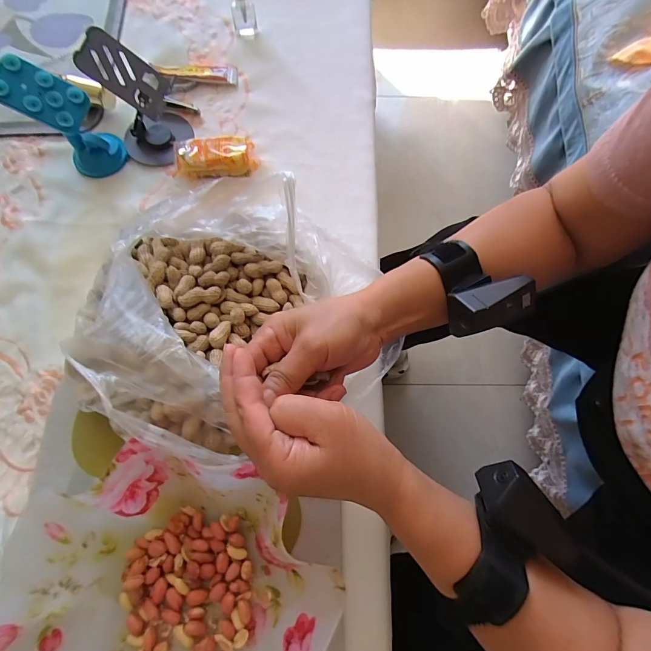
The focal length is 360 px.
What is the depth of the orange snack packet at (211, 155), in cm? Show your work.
Edge pixels: (175, 164), (257, 158)
Physical size ≈ 9.8 cm
Size in pixels = √((257 − 175)² + (164 − 158)²) = 82 px
Distance from the camera = focal length × physical size / size in pixels = 360 × 9.8 / 82 = 43.0 cm
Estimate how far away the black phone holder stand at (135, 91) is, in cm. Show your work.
Edge pixels: (91, 26), (173, 164)
Physical size ≈ 17.8 cm
Size in pixels = √((173 − 91)² + (164 − 26)²) = 161 px
Distance from the camera = focal length × physical size / size in pixels = 360 × 17.8 / 161 = 39.8 cm
